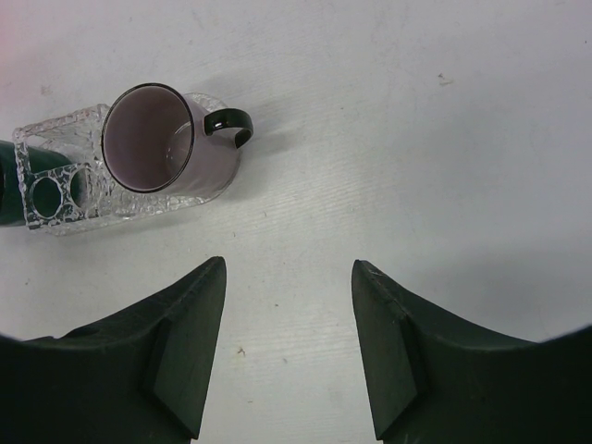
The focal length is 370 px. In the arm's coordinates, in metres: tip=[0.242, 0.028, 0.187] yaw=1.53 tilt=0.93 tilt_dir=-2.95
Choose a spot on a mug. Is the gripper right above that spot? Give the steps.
Mug: at (163, 143)
Going straight down, the gripper lands at: (351, 246)
Offset right in the image ≈ -0.182 m
Offset up in the image ≈ 0.101 m
Image right, in the arm's axes = (cos(yaw), sin(yaw)) = (cos(1.53), sin(1.53)) = (0.041, 0.999)
Image up, in the arm's axes = (-sin(yaw), cos(yaw)) = (-0.999, 0.041)
Move = offset right · image right + offset up · image up = -0.182 · (0.041, 0.999) + 0.101 · (-0.999, 0.041) = (-0.108, -0.178) m
Goal = tip + move = (0.242, 0.028) + (-0.108, -0.178) = (0.134, -0.150) m
Distance to move = √((-0.108)² + (-0.178)²) = 0.208 m
Lined up (within 0.02 m)? 0.208 ≥ 0.02, so no
